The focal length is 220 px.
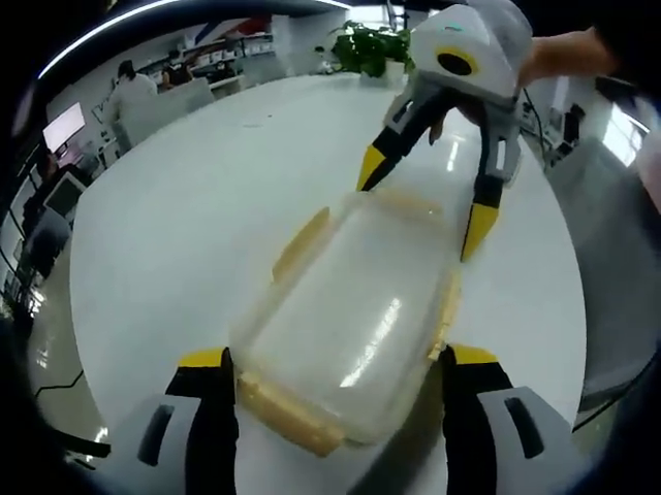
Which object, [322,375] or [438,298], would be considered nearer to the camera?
[322,375]

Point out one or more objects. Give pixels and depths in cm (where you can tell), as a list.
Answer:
- clear plastic food container [352,319]
- green plant [367,46]
- white round table [186,227]: 18.9 cm

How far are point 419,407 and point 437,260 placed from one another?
10.8 centimetres

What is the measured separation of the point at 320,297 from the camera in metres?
0.142

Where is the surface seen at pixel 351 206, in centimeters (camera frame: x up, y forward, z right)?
(3.7, 19.8, 1.3)

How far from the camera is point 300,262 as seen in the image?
15.8cm

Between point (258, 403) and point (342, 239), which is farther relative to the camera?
point (342, 239)

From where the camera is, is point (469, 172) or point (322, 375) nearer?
point (322, 375)

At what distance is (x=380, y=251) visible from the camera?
16.5 centimetres

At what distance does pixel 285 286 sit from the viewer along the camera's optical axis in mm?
147

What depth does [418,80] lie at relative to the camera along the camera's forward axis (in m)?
0.132

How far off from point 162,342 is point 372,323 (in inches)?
6.17

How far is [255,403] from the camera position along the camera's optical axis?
92mm

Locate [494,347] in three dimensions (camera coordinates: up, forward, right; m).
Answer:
(-0.070, 0.113, 0.110)

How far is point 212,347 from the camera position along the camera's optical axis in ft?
0.387

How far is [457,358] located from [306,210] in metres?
0.167

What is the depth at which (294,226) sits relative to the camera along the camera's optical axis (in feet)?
0.608

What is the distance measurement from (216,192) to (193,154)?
0.596 ft
